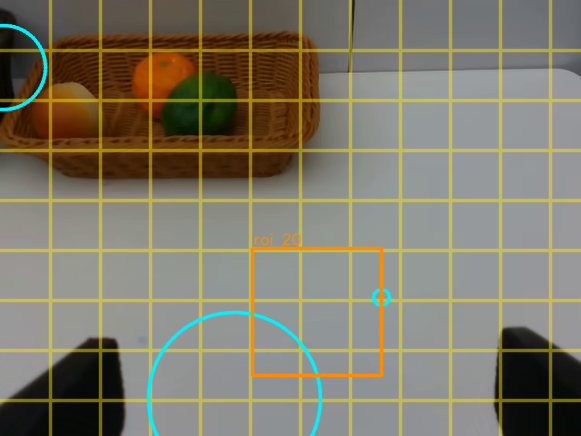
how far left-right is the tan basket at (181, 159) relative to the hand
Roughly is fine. left 94 mm
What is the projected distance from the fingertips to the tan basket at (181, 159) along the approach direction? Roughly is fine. 404 mm
